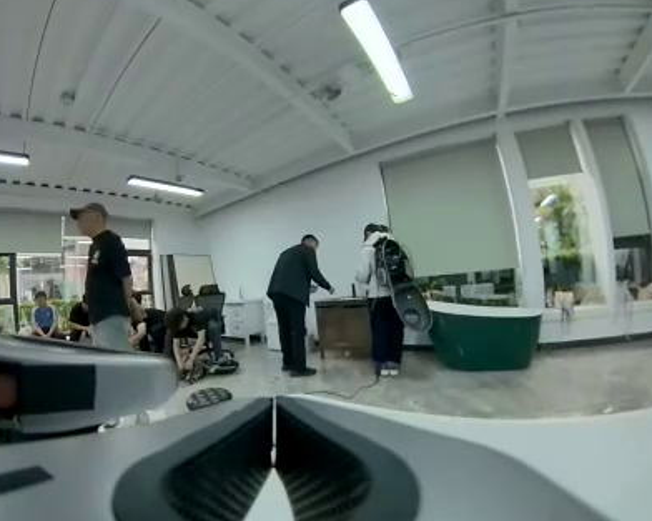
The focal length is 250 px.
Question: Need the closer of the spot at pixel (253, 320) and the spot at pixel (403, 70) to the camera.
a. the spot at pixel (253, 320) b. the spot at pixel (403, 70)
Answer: b

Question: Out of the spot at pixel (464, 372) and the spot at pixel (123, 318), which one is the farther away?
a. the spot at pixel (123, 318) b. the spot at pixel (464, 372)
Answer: b

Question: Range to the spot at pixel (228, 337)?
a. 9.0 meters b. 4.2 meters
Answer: b

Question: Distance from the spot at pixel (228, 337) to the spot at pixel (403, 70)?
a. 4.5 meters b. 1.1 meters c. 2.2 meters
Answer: a

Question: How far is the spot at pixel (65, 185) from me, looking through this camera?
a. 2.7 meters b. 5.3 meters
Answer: a

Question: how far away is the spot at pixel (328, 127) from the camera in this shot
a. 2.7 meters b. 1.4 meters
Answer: a

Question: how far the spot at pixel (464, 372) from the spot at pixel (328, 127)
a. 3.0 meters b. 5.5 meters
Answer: a

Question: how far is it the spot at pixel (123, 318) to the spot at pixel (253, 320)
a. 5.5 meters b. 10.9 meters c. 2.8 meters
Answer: c

